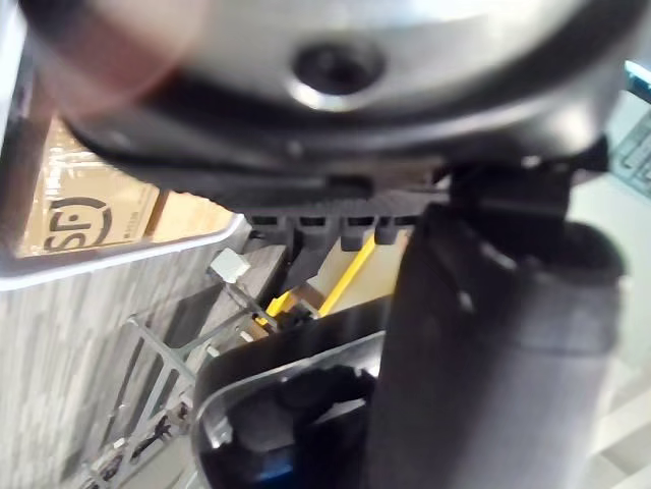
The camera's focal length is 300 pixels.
- farther of the surface at (376, 427) and the surface at (288, 471): The surface at (288, 471).
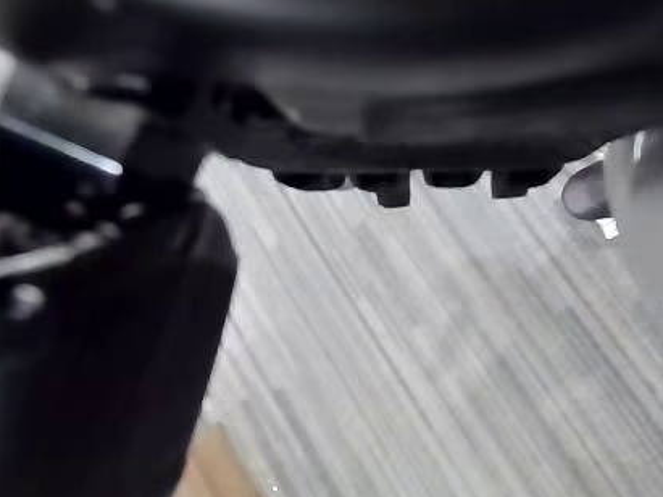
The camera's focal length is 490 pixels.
- farther of the surface at (426, 76) and the surface at (549, 362): The surface at (549, 362).
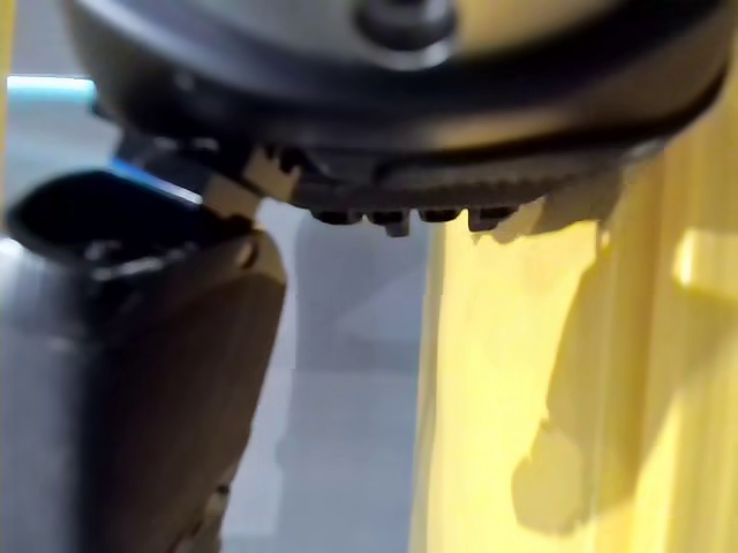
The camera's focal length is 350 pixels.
- farther of the surface at (585, 398) and the surface at (671, 399): The surface at (585, 398).
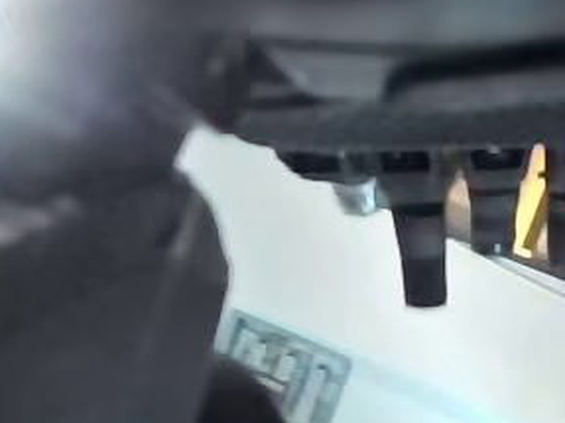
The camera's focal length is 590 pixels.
- farther of the surface at (217, 359) and the surface at (6, 278): The surface at (217, 359).
